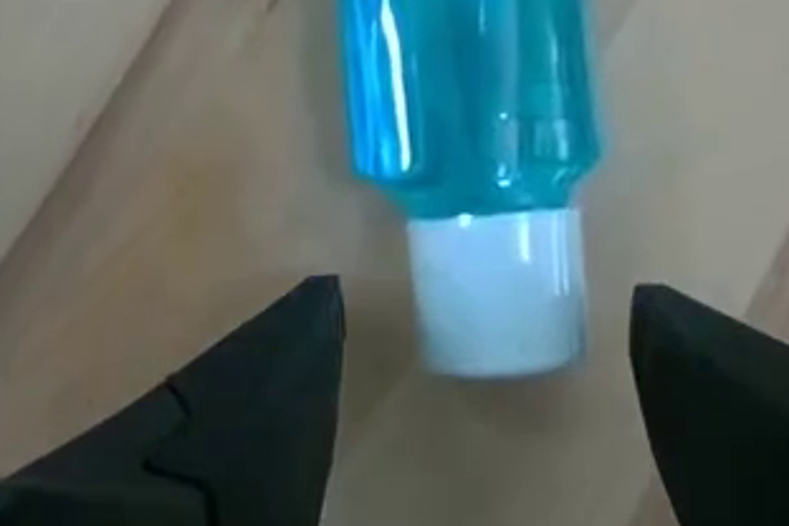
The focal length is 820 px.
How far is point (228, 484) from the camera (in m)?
0.06
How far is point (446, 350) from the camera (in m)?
0.10
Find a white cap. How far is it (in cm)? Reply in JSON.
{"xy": [499, 294], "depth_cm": 10.2}
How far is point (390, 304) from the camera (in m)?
0.11
